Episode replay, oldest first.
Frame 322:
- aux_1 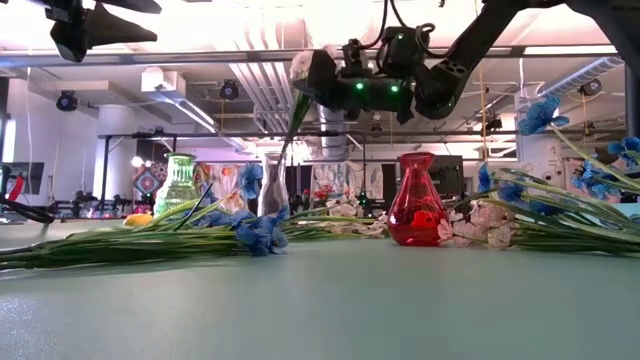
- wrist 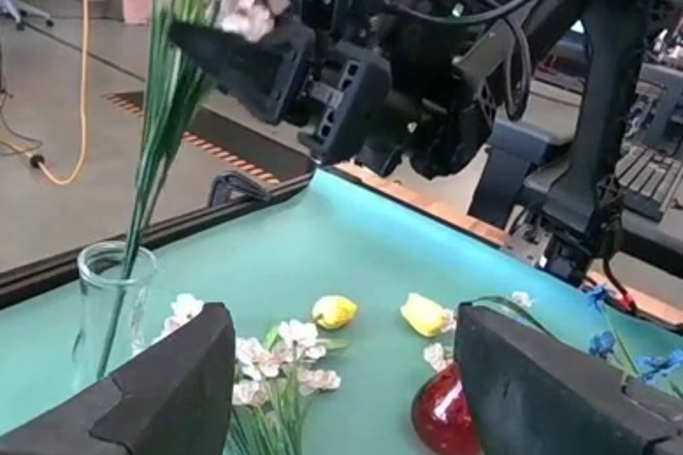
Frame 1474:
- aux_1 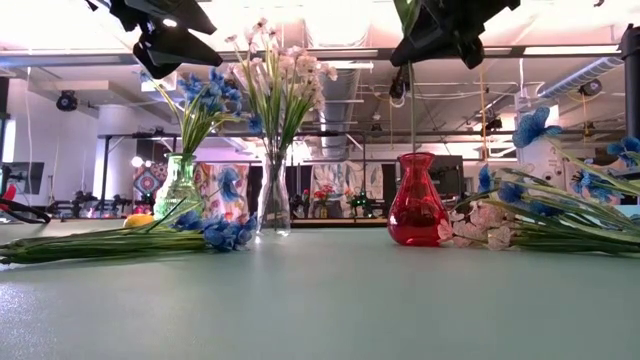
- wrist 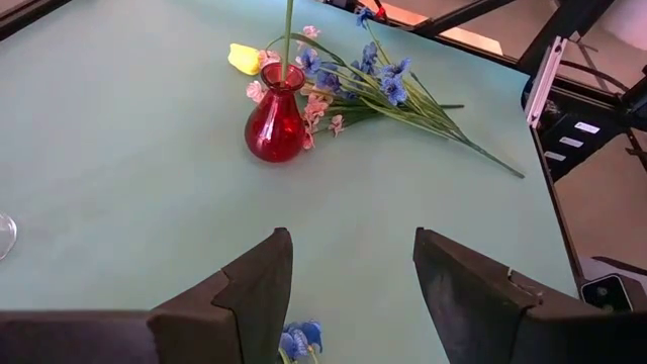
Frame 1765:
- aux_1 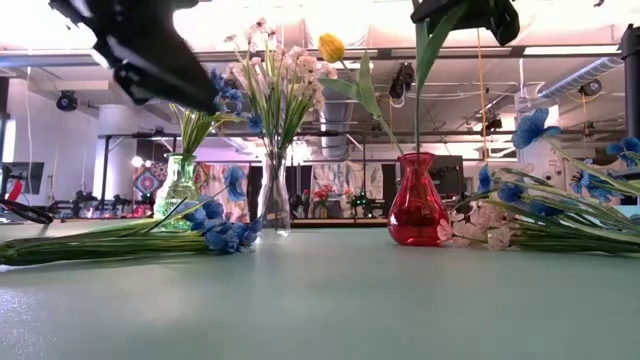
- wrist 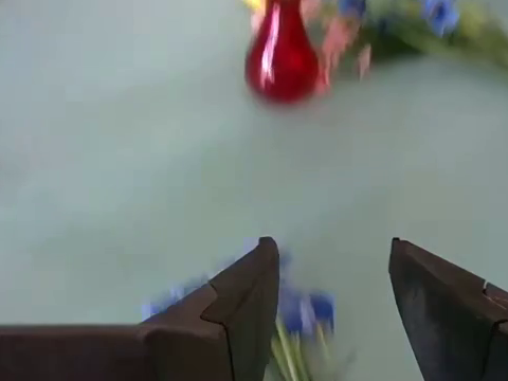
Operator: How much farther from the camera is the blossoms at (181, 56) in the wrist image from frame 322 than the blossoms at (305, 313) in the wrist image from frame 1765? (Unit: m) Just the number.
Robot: 0.083
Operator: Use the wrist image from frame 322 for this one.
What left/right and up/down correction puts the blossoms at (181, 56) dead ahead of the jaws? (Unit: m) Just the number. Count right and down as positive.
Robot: (-0.074, -0.037)
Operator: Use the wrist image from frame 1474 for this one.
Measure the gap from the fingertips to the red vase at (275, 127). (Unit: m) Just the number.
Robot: 0.254
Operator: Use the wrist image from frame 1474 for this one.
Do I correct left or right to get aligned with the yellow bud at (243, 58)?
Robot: left
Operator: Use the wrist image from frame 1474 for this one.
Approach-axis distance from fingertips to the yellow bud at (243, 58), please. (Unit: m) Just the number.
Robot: 0.374
